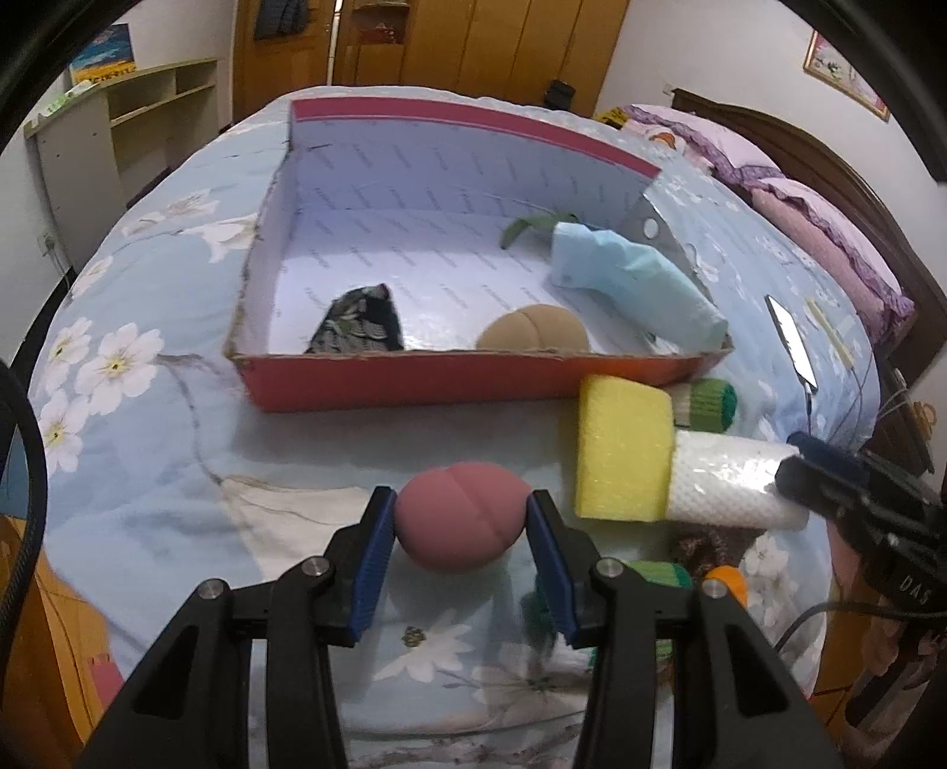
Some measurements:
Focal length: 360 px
**Suppose the camera faces due south. Is the pink round sponge seen at 462,518 on the east or west side of the light blue roll?**
East

**Would a person facing the camera see the pink round sponge seen at 462,518 to the left of the light blue roll?**
No

